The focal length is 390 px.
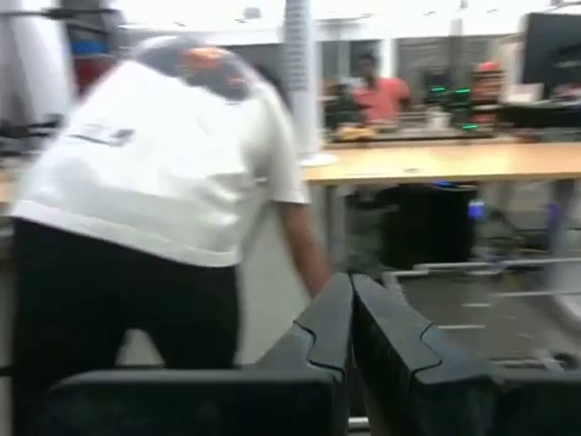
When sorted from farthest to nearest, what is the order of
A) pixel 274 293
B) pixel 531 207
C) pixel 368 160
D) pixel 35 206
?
1. pixel 531 207
2. pixel 274 293
3. pixel 368 160
4. pixel 35 206

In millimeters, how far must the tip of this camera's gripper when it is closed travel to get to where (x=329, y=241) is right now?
1932

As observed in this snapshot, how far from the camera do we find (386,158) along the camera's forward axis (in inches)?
77.96

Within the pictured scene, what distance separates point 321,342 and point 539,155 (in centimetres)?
218.2

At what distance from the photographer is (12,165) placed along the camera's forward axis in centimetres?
255.0

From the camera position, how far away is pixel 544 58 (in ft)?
7.74

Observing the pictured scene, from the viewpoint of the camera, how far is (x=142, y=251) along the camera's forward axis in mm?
628

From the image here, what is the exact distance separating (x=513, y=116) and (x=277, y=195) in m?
2.34

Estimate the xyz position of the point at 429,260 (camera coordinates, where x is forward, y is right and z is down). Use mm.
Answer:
(2376, 860, 267)

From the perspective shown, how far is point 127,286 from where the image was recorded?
63.9 centimetres

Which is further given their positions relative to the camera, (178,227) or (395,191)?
(395,191)

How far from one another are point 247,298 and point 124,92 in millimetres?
1709

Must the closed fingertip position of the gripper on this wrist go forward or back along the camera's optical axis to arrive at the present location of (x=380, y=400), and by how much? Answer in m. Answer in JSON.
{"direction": "back", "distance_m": 0.032}

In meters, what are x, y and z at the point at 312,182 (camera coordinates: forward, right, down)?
(1.638, 0.096, -0.148)

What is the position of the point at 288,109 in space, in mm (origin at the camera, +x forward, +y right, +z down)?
(1878, -6, -515)

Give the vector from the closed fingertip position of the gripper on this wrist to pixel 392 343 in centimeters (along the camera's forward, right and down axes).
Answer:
(-4.0, 0.1, 0.2)

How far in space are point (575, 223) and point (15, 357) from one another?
10.669 feet

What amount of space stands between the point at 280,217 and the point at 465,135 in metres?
1.86

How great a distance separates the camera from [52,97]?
3.65 m

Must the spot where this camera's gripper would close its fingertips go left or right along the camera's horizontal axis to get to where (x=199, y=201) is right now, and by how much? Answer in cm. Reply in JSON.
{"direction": "left", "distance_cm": 16.4}

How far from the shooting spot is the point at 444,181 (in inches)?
62.68

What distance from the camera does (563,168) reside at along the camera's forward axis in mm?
1569

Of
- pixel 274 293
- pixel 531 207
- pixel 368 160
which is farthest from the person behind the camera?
pixel 531 207

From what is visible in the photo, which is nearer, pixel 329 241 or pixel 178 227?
pixel 178 227

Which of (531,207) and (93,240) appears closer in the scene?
(93,240)

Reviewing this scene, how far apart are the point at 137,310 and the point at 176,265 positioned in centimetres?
10.1

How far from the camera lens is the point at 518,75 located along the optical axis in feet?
7.86
